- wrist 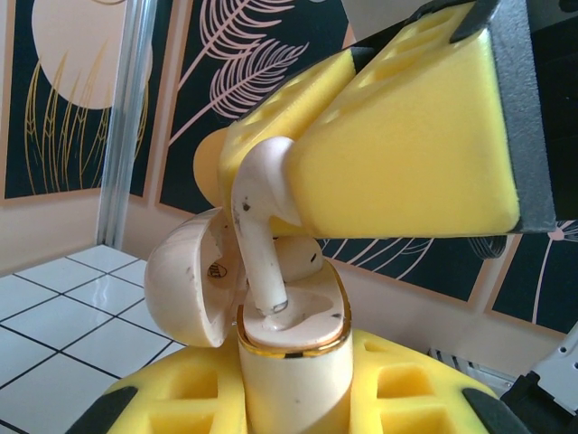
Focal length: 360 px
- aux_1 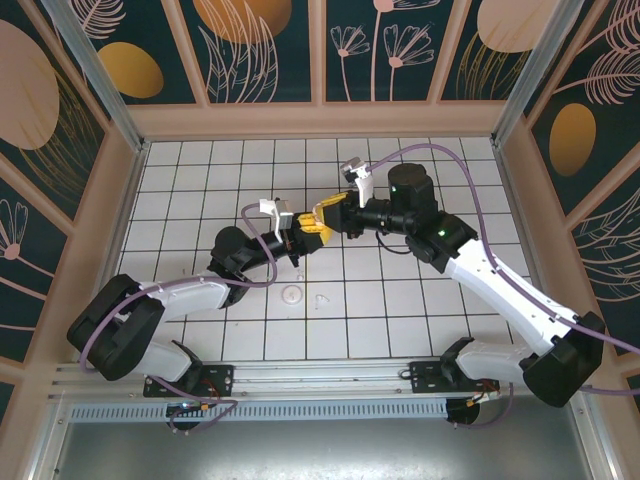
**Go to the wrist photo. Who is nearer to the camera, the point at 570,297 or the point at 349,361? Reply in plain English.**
Of the point at 570,297 and the point at 349,361, the camera is closer to the point at 349,361.

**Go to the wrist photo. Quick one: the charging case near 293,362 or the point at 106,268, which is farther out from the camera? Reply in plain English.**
Comparing how far the point at 106,268 and the charging case near 293,362 are from the camera, the farther is the point at 106,268.

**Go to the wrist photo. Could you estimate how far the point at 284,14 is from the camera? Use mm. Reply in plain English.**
The distance between the lens and the point at 284,14 is 659 millimeters.

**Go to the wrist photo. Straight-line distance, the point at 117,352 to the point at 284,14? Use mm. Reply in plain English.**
The actual distance between the point at 117,352 and the point at 284,14 is close to 627 millimeters.

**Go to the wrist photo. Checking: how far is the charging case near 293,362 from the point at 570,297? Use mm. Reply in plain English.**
Taking depth into account, the charging case near 293,362 and the point at 570,297 are 752 millimeters apart.

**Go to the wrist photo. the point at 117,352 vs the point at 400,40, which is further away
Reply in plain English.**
Comparing how far the point at 117,352 and the point at 400,40 are from the camera, the farther is the point at 117,352.

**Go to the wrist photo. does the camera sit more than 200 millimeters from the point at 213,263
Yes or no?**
no

